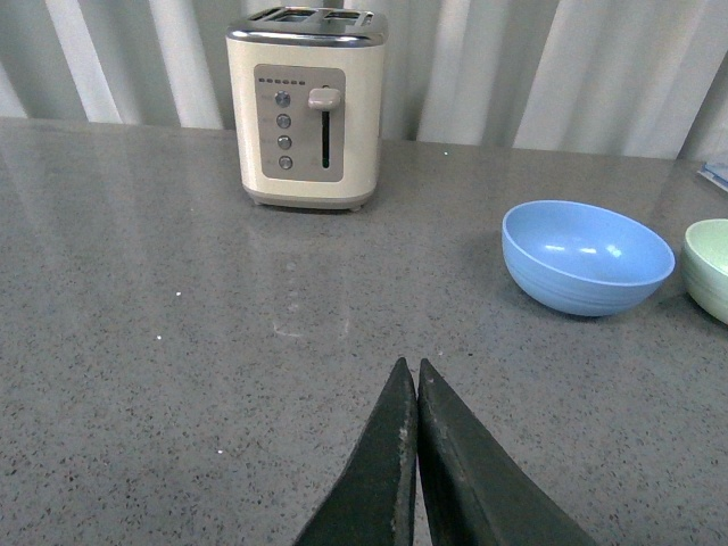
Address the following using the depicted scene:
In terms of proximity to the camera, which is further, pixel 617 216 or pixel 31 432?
pixel 617 216

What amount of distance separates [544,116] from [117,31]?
0.65 meters

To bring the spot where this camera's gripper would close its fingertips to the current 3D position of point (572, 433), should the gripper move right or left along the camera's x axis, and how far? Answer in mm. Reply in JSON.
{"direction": "right", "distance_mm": 120}

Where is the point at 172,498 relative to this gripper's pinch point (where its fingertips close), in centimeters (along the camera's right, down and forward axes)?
(-10.8, 9.2, 13.1)

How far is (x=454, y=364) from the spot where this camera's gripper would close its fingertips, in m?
0.23

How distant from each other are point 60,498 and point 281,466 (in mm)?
112

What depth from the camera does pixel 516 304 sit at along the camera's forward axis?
0.38 m

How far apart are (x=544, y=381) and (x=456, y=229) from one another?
0.711 ft

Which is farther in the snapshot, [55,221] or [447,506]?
[55,221]

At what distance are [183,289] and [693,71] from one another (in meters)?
0.74

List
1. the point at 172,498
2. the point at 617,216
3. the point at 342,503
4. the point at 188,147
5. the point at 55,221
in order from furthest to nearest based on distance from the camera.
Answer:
1. the point at 188,147
2. the point at 55,221
3. the point at 617,216
4. the point at 172,498
5. the point at 342,503

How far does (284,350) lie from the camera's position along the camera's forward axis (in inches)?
12.81

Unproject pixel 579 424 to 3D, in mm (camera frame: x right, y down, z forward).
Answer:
(135, 91, 283)

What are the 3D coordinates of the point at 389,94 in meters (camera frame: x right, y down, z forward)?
(0.040, -0.283, 0.695)

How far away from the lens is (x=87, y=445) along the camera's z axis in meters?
0.26

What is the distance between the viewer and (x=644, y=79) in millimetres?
673

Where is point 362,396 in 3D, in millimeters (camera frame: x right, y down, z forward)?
(-1, 76, 295)

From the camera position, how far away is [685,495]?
0.25m

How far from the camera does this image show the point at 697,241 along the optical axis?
39.8 centimetres

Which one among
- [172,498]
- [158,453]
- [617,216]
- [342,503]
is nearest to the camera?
[342,503]

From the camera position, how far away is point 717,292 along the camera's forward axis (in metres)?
0.35

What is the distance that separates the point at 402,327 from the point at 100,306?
0.784 feet

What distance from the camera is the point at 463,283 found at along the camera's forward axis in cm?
40.3

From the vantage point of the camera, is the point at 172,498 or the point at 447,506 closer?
the point at 447,506

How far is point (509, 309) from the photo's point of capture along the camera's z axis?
374mm

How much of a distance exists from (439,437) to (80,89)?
2.801 feet

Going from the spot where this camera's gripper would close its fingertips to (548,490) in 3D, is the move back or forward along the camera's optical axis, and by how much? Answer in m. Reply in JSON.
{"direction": "forward", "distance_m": 0.144}
